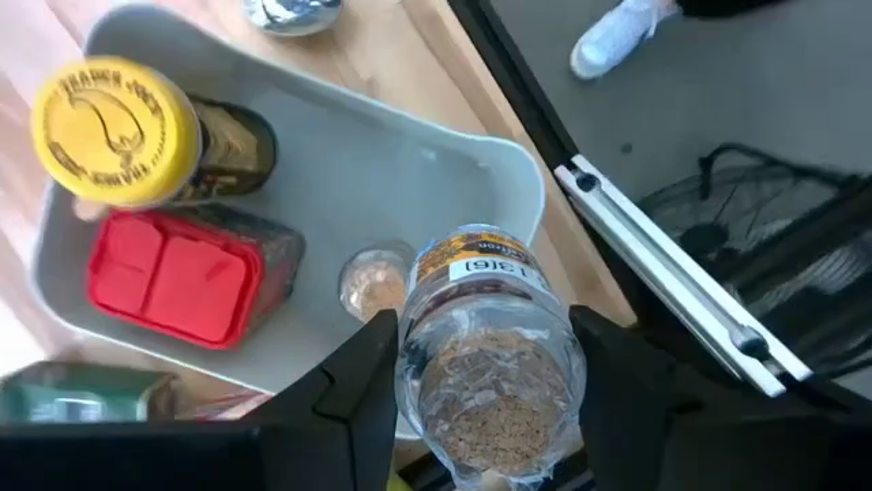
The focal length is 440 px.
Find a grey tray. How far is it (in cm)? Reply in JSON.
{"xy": [383, 177], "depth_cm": 26.0}
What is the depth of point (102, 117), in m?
0.144
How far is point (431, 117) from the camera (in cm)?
25.8
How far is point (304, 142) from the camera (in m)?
0.256
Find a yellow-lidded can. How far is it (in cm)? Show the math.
Pixel: (113, 117)
Edge pixels: (101, 201), (131, 62)
Size in the image = sqrt((131 - 101)**2 + (201 - 62)**2) = 142 px
Real size ~ 4.7 cm
Depth = focal length * real size / size in the image = 440 * 4.7 / 142 = 14.6 cm
